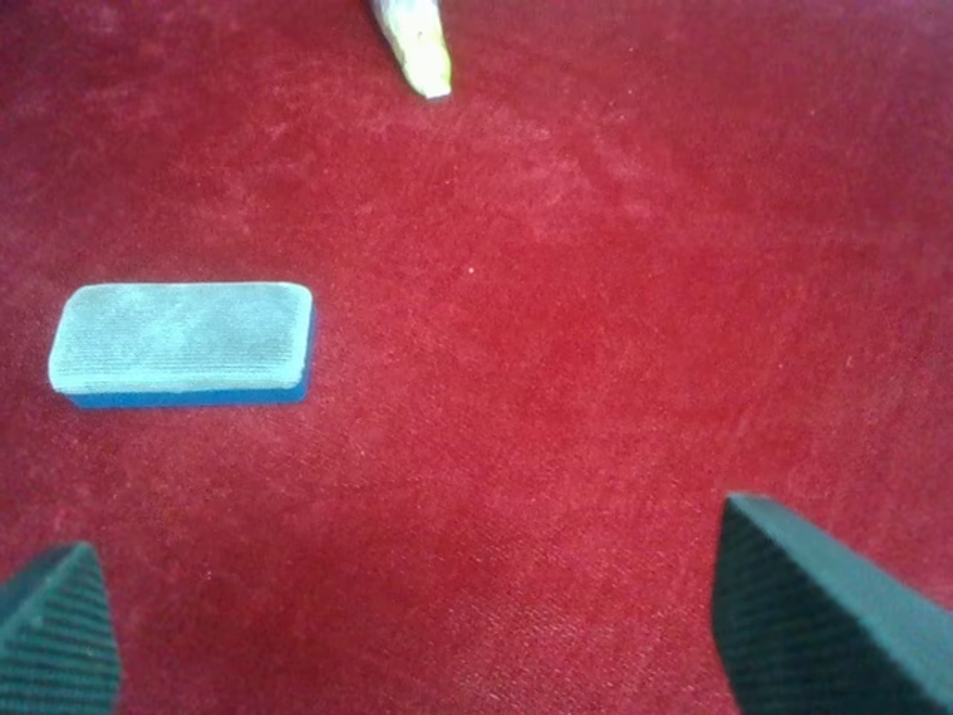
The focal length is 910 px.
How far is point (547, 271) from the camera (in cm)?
42.7
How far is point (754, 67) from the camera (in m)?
0.489
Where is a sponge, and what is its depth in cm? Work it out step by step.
Location: (183, 343)
Endpoints: (52, 346), (311, 343)
Span in the image = √((311 − 52)² + (346 − 343)²) = 259 px
Physical span ≈ 11.0 cm
Distance from the camera = focal length × physical span / span in the image = 910 × 11.0 / 259 = 38.6 cm
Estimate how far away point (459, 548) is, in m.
0.361
